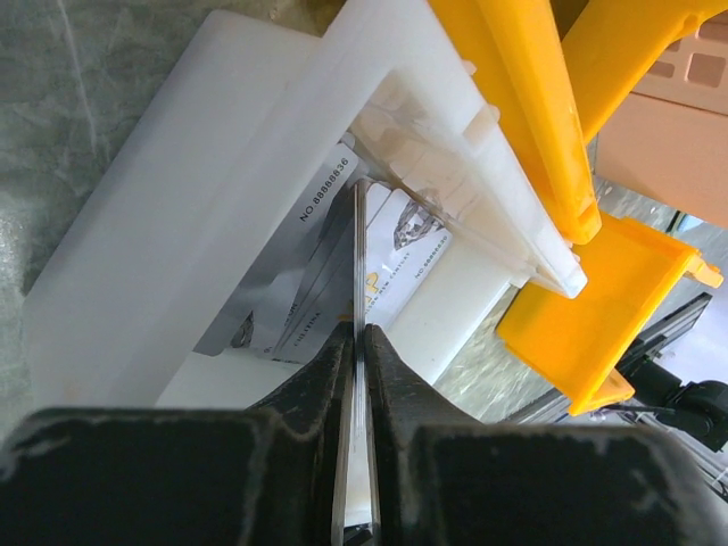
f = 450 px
What's the z-distance of the spot at pixel [486, 43] from the camera? 9.1 cm.
Which is the more distant of the spot at pixel [465, 329] and the spot at pixel [137, 354]? The spot at pixel [465, 329].
Taking the spot at pixel [190, 479] as the closer one, how much farther is the spot at pixel [614, 124]? 22.1 cm.
What's the camera's distance to the spot at pixel [146, 313]? 7.0 cm.
Estimate the distance between the camera and the spot at pixel [640, 105]. 23.7 cm.
How long would a straight line from the spot at pixel [486, 43] to the spot at pixel [146, 313] be? 8.3 cm.
